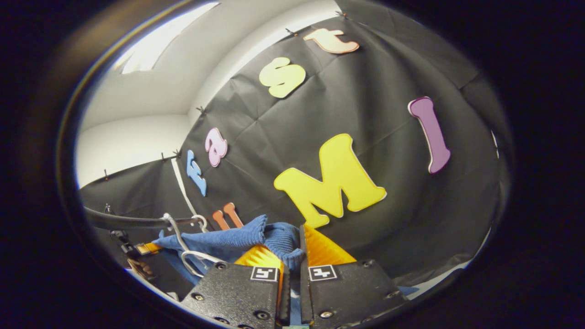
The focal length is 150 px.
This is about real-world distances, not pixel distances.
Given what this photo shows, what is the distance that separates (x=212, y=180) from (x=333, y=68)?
919mm

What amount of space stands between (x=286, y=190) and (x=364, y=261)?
0.510 m

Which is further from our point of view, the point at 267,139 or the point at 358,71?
the point at 267,139

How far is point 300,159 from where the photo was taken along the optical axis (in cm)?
53.7

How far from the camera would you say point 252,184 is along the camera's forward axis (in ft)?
2.138

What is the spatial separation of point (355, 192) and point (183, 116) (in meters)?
2.558

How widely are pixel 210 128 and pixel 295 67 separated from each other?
0.633 meters

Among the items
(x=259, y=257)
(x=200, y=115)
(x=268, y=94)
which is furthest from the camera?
(x=200, y=115)

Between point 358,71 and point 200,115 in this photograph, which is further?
point 200,115

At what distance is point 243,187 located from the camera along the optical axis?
68.4 cm

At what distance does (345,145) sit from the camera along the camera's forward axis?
45.3 centimetres

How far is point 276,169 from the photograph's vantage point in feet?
1.927

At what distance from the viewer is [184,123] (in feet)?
5.563

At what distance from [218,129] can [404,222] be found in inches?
40.22

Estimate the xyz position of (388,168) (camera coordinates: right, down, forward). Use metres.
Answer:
(0.303, 0.002, 0.399)

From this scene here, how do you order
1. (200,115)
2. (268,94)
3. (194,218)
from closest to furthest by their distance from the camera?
(194,218) → (268,94) → (200,115)

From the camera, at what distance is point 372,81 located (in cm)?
38.2

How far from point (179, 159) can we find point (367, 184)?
1.356 meters

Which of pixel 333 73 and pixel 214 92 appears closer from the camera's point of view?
pixel 333 73

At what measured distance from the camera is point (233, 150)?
69.3 centimetres

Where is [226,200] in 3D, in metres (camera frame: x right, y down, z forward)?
(-0.391, 0.213, 0.762)

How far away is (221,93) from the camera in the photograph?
0.715 meters

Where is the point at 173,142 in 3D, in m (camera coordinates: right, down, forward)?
(-1.708, -0.410, 1.521)
